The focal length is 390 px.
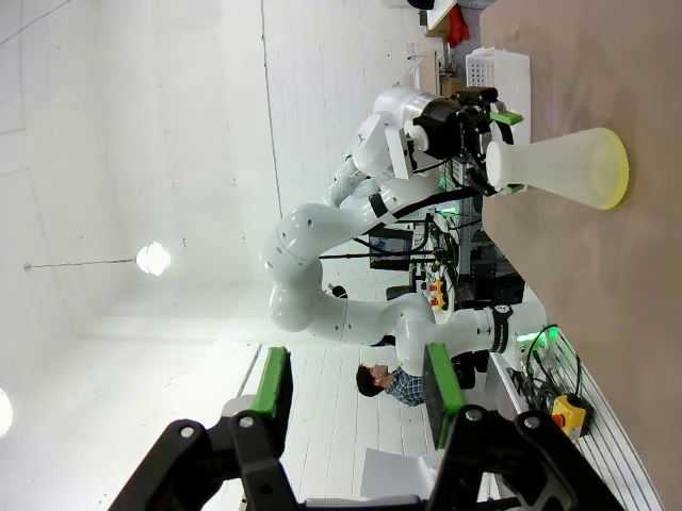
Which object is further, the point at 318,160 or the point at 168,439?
the point at 318,160

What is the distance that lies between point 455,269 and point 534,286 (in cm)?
143.2

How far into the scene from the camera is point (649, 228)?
32.7 cm

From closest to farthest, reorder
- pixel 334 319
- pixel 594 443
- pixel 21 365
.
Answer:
pixel 594 443 < pixel 334 319 < pixel 21 365

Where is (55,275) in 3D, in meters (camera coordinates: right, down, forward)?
(-3.110, 0.133, 3.333)

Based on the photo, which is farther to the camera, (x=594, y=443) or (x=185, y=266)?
(x=185, y=266)

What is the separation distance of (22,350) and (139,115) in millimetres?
2952

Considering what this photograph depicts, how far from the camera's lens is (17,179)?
2.75 metres

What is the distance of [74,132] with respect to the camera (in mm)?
3455

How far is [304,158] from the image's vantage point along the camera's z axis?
14.117 ft

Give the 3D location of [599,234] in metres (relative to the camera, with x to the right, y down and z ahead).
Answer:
(0.346, -0.038, 0.438)

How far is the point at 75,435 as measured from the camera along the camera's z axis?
86.35 inches

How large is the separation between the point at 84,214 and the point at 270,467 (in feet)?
15.72

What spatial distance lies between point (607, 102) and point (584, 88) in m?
0.06

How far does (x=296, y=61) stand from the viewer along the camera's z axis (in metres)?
3.87

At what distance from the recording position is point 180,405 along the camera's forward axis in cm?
264.8

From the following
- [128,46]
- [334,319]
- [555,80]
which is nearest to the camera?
[555,80]

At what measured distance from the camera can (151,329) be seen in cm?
365.7

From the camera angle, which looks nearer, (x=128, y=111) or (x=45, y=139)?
(x=45, y=139)

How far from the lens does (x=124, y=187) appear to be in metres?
4.20

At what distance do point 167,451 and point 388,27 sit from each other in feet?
15.28

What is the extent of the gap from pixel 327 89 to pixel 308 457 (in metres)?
3.67

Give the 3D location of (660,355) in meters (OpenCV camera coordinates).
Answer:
(0.339, 0.099, 0.302)
